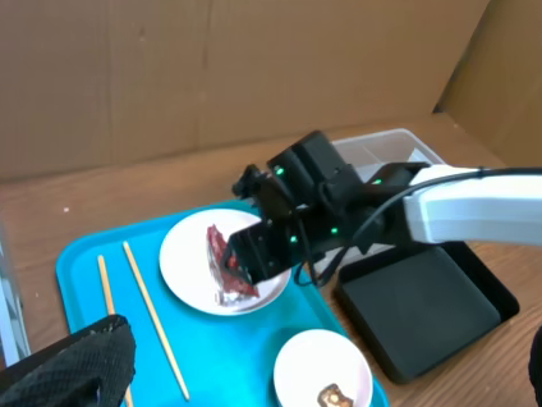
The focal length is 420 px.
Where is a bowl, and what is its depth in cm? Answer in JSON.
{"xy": [320, 360], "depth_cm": 52.6}
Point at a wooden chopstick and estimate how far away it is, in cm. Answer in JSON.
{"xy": [132, 260], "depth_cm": 57.2}
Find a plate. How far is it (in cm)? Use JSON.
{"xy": [183, 254], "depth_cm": 59.5}
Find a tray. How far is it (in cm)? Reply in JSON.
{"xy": [225, 347], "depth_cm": 52.6}
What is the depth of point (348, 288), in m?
0.65
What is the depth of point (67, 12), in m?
0.51
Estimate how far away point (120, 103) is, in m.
0.63
